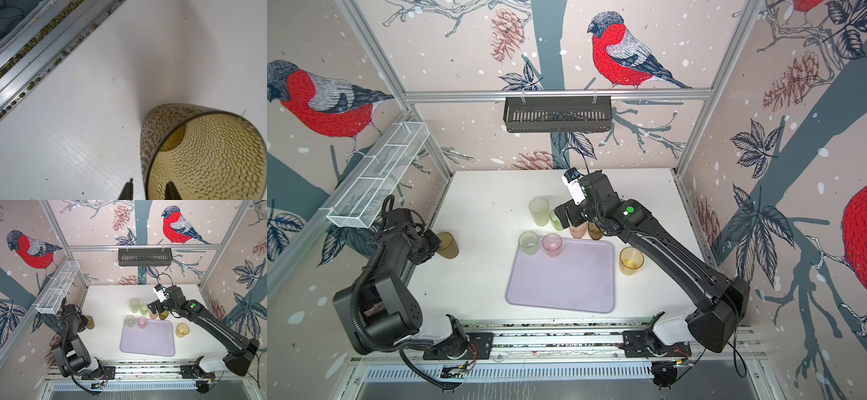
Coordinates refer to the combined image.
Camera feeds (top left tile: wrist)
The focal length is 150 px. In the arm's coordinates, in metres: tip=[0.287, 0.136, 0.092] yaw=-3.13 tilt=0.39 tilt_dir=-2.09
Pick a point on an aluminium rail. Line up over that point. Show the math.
Aluminium rail: at (3, 64)
Where the gripper would land: (147, 190)
Error right in the picture ≈ -0.148 m
Error up in the picture ≈ 0.082 m
Picture right, in the arm's axes = (cos(yaw), sin(yaw)) = (cos(-3.13), sin(-3.13)) = (-1.000, -0.012)
Picture up, in the arm's axes = (-sin(yaw), cos(yaw)) = (0.012, -1.000)
Move = error right × picture right + error up × picture up = -0.148 × (-1.000, -0.012) + 0.082 × (0.012, -1.000) = (0.149, -0.080) m
Goal = tip + move = (0.287, 0.136) + (0.149, -0.080) = (0.436, 0.056) m
Length of the move = √(0.149² + (-0.080)²) = 0.169 m
Lined up before moving (within 0.02 m)? 0.169 ≥ 0.02, so no
